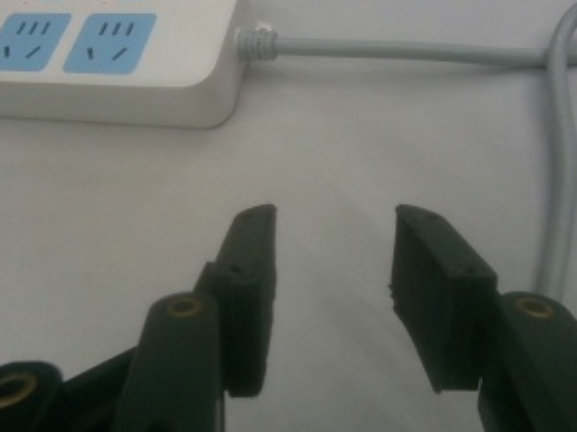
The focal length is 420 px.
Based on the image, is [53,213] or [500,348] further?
[53,213]

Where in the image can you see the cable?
(568, 124)

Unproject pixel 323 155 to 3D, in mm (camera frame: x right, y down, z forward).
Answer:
(15, -25, 174)

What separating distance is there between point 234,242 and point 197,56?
110mm

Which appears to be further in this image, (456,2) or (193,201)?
(456,2)

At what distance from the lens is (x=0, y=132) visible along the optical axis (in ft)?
0.678

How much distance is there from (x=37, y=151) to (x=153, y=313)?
0.169 meters

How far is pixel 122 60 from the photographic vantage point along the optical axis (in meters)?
0.173

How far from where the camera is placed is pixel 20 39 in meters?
0.188

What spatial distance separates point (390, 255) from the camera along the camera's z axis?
0.503 ft

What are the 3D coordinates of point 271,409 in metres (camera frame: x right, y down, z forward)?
(-0.006, 0.064, 0.139)

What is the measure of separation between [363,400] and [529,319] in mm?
84

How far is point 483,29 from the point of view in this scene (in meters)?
0.188

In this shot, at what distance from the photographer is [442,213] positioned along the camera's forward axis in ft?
0.514

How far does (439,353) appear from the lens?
76mm

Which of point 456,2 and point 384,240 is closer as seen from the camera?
point 384,240

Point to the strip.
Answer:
(72, 51)

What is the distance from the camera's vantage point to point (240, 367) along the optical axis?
7.5 centimetres

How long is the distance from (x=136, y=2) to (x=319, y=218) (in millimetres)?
128
